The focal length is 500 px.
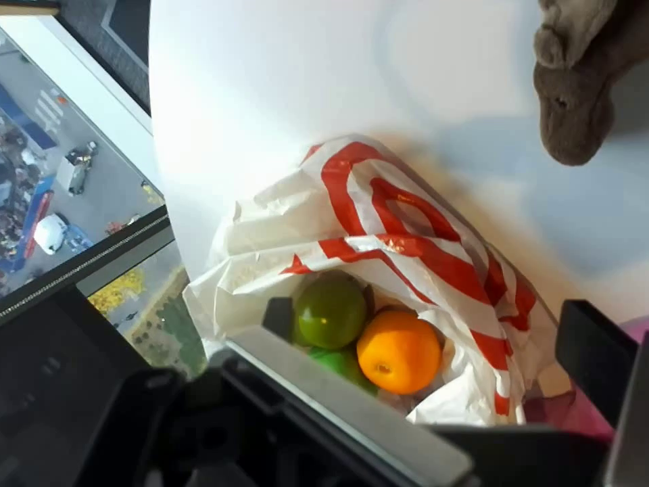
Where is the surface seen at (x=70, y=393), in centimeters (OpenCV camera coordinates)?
(-52.9, 31.4, 104.3)

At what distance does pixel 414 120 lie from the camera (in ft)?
1.233

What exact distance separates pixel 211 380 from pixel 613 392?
104mm

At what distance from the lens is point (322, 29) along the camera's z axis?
0.378 meters

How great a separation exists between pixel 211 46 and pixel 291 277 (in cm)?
21.3

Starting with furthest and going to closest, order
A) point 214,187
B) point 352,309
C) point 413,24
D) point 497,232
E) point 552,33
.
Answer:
1. point 214,187
2. point 352,309
3. point 497,232
4. point 413,24
5. point 552,33

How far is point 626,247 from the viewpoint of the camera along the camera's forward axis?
0.345 m

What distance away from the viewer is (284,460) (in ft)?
0.320

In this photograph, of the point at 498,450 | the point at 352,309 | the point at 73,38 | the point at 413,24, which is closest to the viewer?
the point at 498,450

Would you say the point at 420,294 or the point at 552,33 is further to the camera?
the point at 420,294

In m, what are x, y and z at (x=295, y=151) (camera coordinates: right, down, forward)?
(-0.026, -0.082, 0.443)

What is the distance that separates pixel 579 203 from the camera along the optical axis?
34.7cm

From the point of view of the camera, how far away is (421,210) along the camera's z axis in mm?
387

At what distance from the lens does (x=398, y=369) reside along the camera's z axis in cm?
42.9

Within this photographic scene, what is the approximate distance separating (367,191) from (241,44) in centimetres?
16.8

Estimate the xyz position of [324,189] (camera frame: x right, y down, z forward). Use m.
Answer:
(0.000, -0.045, 0.408)

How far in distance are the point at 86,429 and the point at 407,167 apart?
37.73 inches

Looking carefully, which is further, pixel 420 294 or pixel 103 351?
pixel 103 351

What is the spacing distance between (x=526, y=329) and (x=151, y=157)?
1.617m

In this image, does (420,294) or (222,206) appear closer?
(420,294)

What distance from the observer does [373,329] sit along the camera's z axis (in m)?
0.435

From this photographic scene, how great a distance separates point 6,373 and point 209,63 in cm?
86.3

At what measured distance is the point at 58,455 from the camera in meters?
0.991
